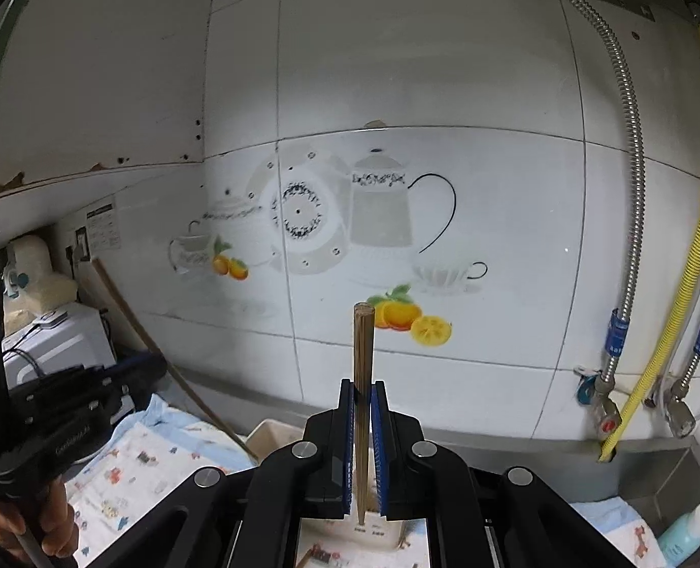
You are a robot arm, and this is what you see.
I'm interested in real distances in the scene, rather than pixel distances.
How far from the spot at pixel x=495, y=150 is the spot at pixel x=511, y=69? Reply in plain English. 95mm
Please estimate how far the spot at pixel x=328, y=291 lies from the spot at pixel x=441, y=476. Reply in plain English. Around 313mm.
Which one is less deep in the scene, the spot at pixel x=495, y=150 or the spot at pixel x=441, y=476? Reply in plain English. Going with the spot at pixel x=441, y=476.
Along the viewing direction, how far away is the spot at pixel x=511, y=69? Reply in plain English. I'd estimate 224mm.
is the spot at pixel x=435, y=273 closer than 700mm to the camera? yes
